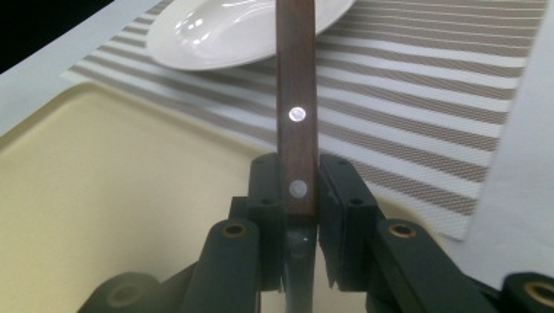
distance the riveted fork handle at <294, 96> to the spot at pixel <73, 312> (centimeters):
17.7
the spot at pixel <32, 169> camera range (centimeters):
26.8
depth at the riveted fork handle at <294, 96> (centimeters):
9.3
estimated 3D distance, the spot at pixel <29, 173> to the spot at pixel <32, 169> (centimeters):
0.5
